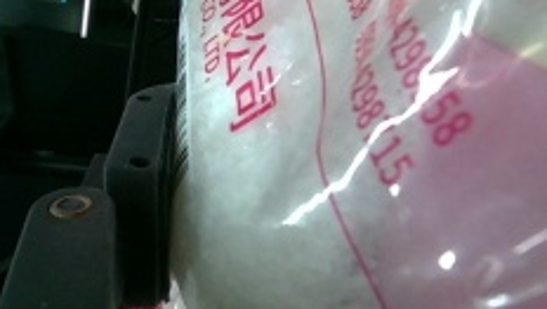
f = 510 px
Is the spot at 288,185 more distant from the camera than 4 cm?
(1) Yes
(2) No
1
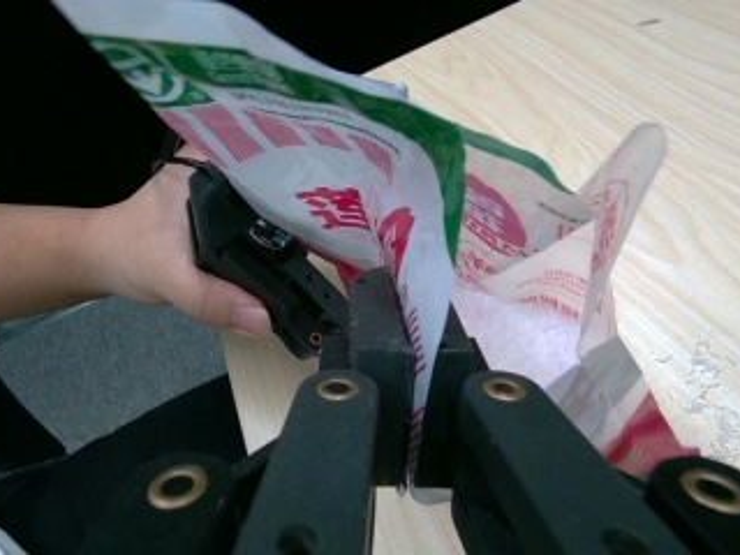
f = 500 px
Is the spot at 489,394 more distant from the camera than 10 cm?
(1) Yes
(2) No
2
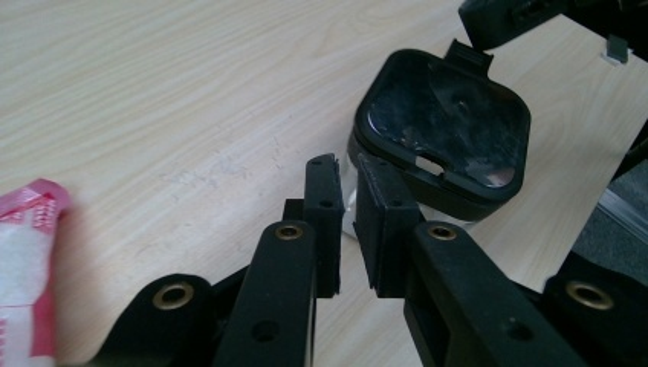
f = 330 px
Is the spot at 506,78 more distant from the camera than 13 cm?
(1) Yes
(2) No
1
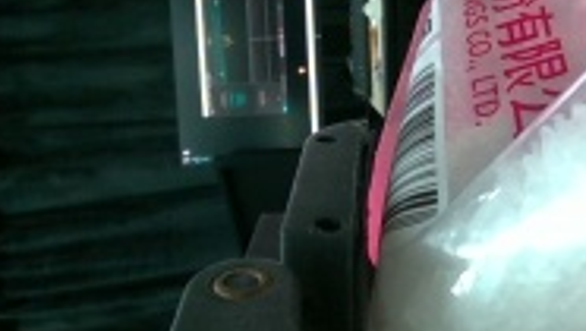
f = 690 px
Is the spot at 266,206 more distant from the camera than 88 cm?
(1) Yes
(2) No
1
